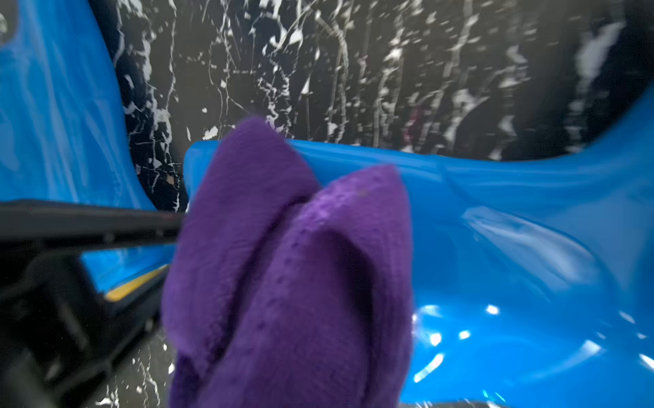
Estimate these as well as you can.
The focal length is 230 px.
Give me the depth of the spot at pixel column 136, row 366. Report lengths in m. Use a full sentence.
From the viewpoint of this photo, the spot at pixel column 136, row 366 is 0.218 meters away.
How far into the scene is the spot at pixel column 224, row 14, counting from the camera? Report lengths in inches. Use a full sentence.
The spot at pixel column 224, row 14 appears at a camera distance of 6.6 inches.
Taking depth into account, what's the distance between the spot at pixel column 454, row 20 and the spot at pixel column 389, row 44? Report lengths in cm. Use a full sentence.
The distance of the spot at pixel column 454, row 20 from the spot at pixel column 389, row 44 is about 3.9 centimeters.
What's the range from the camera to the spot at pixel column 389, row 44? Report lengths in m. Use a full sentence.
The z-distance from the camera to the spot at pixel column 389, row 44 is 0.148 meters.
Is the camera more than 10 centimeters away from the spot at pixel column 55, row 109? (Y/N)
Y
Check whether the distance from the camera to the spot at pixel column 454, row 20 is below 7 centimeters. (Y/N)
N
